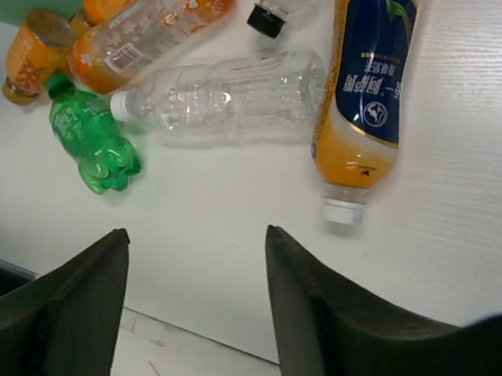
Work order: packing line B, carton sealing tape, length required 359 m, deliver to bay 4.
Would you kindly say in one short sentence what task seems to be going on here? A gripper seems to be getting ready to pick up plastic bottles.
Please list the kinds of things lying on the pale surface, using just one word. Bottles
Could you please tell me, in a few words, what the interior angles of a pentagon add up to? 540 degrees
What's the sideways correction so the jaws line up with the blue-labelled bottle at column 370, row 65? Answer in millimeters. right: 116
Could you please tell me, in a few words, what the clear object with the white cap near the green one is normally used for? Holding drinks
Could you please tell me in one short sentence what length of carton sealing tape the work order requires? The work order requires 359 m of carton sealing tape.
